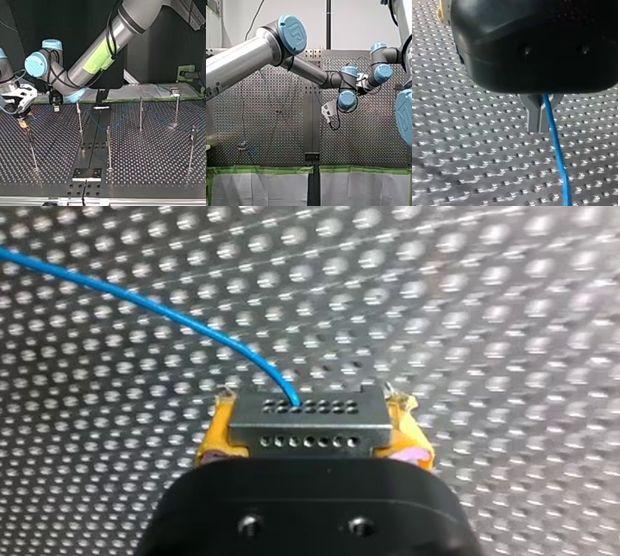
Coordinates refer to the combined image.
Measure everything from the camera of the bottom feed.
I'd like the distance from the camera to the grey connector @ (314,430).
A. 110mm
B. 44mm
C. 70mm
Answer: A. 110mm
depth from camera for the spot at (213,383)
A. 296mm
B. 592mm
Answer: A. 296mm
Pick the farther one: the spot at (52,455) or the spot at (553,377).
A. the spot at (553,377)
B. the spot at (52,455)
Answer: B. the spot at (52,455)
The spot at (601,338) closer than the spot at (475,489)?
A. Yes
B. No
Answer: A. Yes
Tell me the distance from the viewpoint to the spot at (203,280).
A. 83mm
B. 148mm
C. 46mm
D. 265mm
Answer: D. 265mm
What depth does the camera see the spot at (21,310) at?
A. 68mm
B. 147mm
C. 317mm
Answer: C. 317mm
